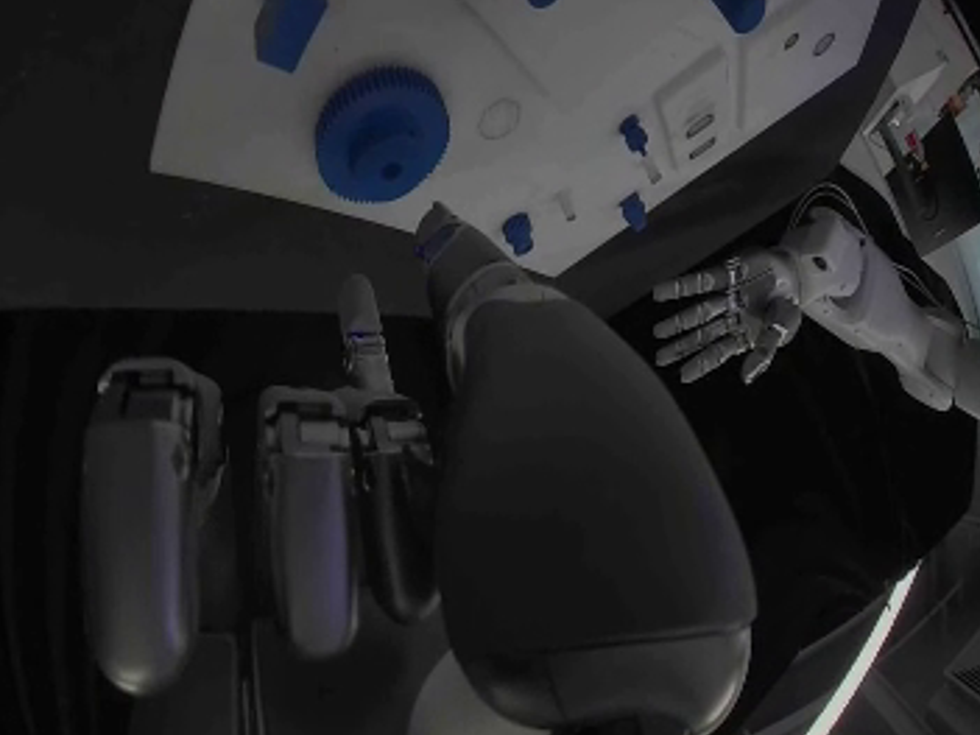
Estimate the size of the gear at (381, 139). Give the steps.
True size ~ 5.3 cm
Opposite edges: (381, 68), (381, 202)
Size in the image = 202 - 68 = 134 px
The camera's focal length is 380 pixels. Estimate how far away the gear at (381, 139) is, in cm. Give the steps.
Depth = focal length * true size / size in the image = 380 * 5.3 / 134 = 15.0 cm
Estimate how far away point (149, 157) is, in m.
0.12
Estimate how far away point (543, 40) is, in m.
0.13
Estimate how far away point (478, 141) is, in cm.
18.8
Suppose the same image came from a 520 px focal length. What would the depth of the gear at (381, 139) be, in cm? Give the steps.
Depth = focal length * true size / size in the image = 520 * 5.3 / 134 = 20.6 cm
